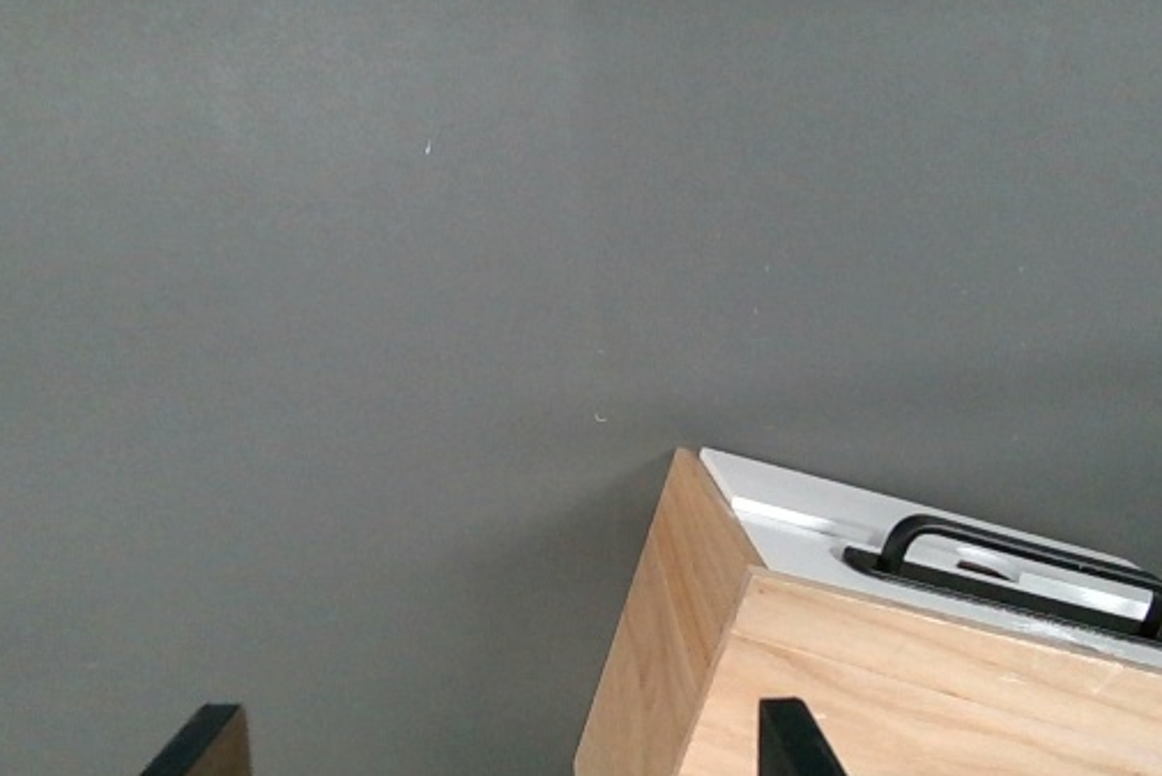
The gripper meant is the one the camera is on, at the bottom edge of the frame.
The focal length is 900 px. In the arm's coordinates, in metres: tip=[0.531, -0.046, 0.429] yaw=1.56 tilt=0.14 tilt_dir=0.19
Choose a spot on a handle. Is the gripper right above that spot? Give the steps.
Handle: pixel (921, 523)
Where the gripper would land: (529, 370)
Error right in the image ≈ 0.201 m
Error up in the image ≈ -0.058 m
Image right, in the arm's axes = (cos(yaw), sin(yaw)) = (cos(1.56), sin(1.56)) = (0.011, 1.000)
Image up, in the arm's axes = (-sin(yaw), cos(yaw)) = (-1.000, 0.011)
Move = error right × image right + error up × image up = 0.201 × (0.011, 1.000) + (-0.058) × (-1.000, 0.011) = (0.060, 0.200) m
New position = tip + move = (0.531, -0.046) + (0.060, 0.200) = (0.591, 0.154) m
Length of the move = √(0.060² + 0.200²) = 0.209 m
Lined up (within 0.02 m)? 0.209 ≥ 0.02, so no
